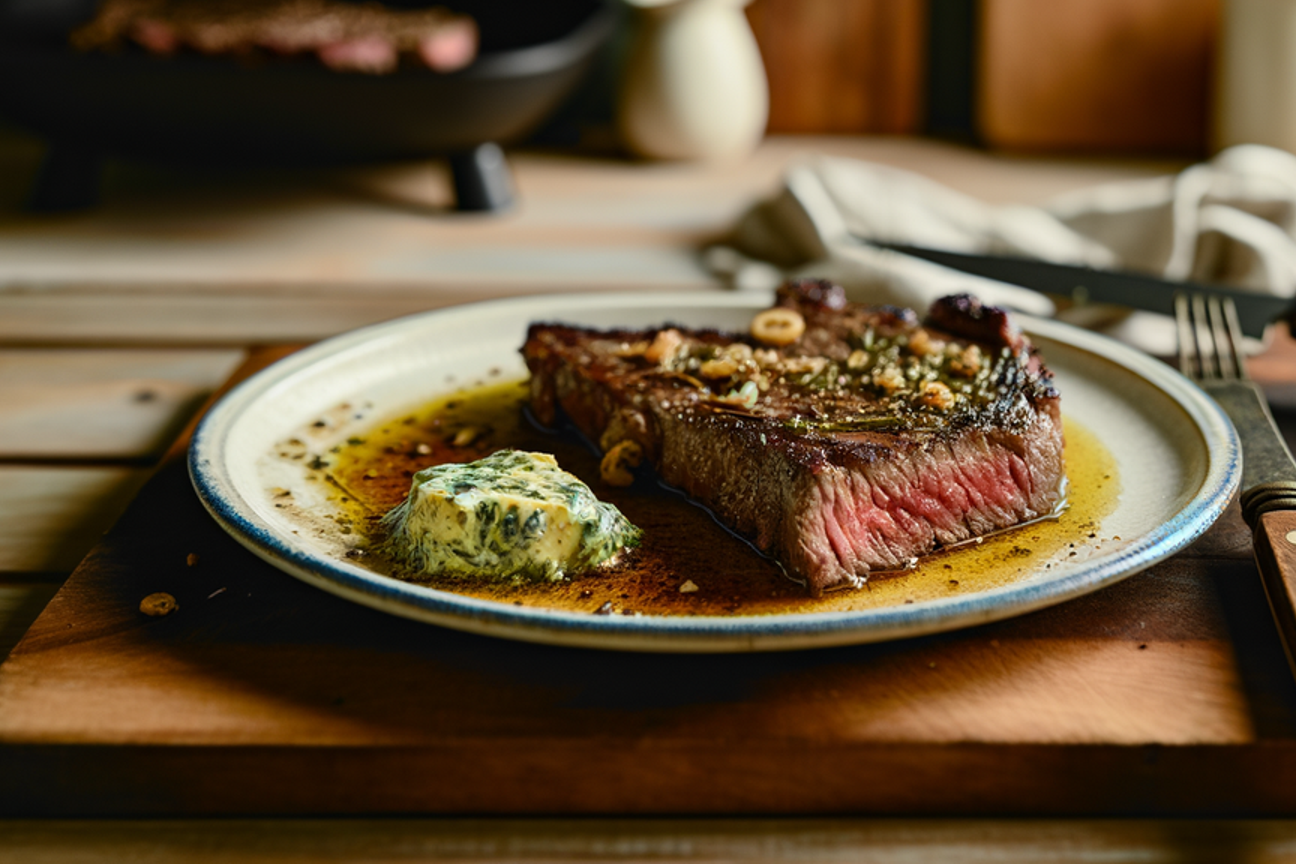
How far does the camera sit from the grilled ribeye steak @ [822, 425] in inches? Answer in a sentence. The grilled ribeye steak @ [822, 425] has a depth from the camera of 23.2 inches.
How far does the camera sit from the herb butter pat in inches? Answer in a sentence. The herb butter pat has a depth from the camera of 21.9 inches.
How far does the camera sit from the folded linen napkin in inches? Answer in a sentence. The folded linen napkin has a depth from the camera of 34.5 inches.
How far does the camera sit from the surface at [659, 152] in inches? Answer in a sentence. The surface at [659, 152] has a depth from the camera of 42.4 inches.
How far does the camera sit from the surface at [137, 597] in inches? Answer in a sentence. The surface at [137, 597] has a depth from the camera of 22.0 inches.
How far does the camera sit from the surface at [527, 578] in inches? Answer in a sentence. The surface at [527, 578] has a depth from the camera of 22.0 inches.
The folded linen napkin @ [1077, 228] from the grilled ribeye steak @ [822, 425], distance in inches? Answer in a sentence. The distance from the folded linen napkin @ [1077, 228] to the grilled ribeye steak @ [822, 425] is 12.1 inches.
